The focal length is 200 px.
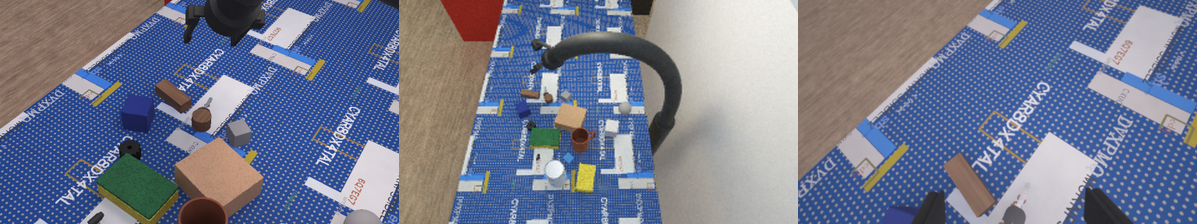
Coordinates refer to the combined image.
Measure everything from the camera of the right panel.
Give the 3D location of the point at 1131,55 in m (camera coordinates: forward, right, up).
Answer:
(0.327, 0.221, 0.093)

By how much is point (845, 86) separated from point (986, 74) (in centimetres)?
151.8

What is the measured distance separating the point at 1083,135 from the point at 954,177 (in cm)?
18.4

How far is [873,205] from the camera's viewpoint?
270 mm

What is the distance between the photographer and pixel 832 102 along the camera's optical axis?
4.497ft

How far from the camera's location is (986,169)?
10.79 inches

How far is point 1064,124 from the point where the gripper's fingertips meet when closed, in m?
0.21

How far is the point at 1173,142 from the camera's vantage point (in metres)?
0.26

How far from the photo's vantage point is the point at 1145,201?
23.6 centimetres

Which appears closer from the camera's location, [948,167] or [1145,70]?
[948,167]

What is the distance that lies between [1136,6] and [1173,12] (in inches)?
2.37

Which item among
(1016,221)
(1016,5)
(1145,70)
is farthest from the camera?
(1016,5)

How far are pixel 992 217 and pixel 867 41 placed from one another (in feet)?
6.05

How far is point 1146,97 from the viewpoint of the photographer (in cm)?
29.3

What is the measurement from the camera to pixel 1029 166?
10.58 inches

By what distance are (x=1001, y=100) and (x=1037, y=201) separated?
0.16 meters

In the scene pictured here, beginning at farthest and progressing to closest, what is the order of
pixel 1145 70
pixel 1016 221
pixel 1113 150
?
pixel 1145 70, pixel 1113 150, pixel 1016 221

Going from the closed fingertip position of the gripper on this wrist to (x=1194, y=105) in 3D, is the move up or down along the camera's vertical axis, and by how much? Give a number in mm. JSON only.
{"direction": "up", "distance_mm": 58}

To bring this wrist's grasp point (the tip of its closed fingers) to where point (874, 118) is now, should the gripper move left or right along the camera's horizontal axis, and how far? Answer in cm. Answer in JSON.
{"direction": "left", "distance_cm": 21.6}

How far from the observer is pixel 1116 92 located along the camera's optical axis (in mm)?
302

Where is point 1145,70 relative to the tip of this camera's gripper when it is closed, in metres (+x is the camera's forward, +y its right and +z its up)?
(0.209, 0.223, 0.113)

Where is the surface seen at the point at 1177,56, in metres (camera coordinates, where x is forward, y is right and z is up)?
(0.317, 0.288, 0.089)

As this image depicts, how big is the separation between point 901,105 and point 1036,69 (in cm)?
23.6

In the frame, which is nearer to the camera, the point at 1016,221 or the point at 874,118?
the point at 1016,221

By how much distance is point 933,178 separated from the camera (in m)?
0.28

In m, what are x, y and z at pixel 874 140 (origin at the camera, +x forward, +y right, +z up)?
(0.313, -0.194, -0.045)
